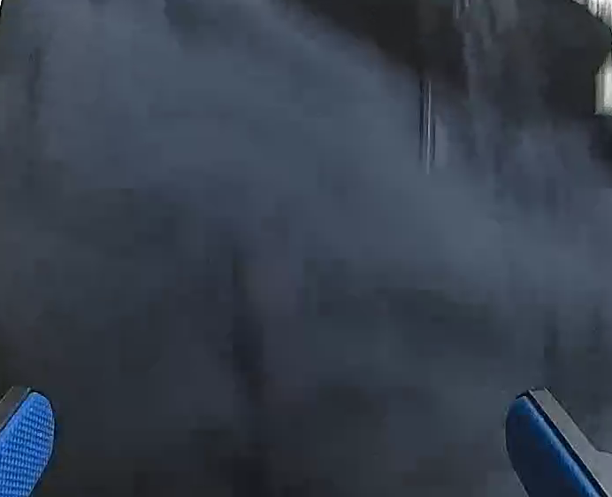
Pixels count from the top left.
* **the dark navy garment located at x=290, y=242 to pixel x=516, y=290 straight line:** 12 cm
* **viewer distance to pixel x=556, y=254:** 28 cm
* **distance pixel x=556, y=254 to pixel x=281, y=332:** 16 cm
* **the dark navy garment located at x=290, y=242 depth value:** 23 cm
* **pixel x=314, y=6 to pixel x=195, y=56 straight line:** 8 cm
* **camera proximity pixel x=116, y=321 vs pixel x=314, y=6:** pixel x=116, y=321
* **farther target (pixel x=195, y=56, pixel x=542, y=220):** pixel x=542, y=220
